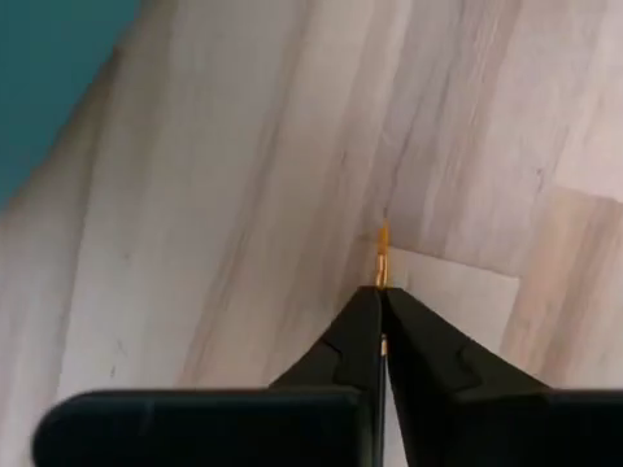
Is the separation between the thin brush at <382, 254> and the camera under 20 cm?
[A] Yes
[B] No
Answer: A
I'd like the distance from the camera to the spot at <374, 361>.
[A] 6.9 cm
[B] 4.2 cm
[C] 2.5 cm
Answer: A
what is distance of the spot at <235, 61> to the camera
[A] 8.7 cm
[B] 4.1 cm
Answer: A
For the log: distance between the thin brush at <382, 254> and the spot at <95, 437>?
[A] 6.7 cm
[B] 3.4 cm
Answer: A
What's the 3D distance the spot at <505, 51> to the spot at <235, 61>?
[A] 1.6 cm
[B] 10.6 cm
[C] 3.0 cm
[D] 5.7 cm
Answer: D
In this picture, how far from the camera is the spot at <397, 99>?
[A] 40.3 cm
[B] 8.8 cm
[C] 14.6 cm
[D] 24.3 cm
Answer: B
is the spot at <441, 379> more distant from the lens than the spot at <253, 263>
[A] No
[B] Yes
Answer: A
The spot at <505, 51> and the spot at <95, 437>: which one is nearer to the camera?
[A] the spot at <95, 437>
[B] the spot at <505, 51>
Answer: A
